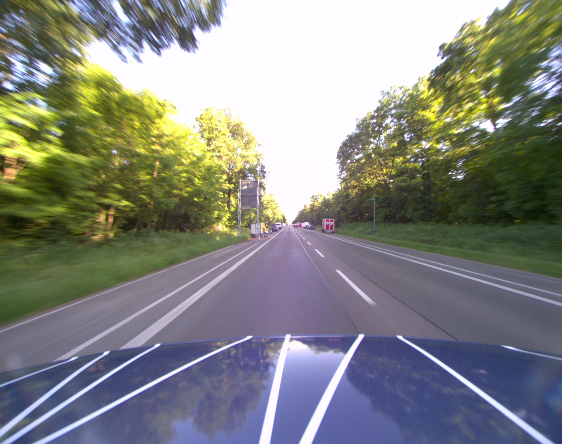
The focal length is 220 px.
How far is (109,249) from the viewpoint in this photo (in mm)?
13288

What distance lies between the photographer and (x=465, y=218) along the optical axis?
19.9 m

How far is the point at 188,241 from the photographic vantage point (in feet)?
63.3

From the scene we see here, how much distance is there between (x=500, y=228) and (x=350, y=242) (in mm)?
9982

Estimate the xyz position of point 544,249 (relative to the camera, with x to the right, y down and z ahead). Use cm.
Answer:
(1282, 131, 1003)

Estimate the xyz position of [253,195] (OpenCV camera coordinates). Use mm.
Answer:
(-3033, -2976, 24557)

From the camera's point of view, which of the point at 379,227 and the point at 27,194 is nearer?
the point at 27,194

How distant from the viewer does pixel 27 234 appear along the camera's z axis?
40.8ft

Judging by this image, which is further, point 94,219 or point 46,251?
point 94,219

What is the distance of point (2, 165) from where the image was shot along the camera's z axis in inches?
434

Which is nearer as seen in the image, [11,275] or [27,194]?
[11,275]

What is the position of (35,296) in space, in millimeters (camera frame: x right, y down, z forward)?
(-5801, 1769, 5324)

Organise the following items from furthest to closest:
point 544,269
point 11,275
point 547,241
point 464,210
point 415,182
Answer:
point 415,182 → point 464,210 → point 547,241 → point 11,275 → point 544,269

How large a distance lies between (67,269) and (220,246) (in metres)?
8.16

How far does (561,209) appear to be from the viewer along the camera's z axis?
11245mm

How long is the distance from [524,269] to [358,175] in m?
32.1

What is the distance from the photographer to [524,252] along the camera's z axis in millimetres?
10666

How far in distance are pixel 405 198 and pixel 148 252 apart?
33.9 metres

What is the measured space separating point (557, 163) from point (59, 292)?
21690mm

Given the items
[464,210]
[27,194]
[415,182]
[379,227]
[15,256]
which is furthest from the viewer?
[379,227]

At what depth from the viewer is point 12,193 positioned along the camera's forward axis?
834 centimetres

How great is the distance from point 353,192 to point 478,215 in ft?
85.5

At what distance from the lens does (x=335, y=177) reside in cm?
4383
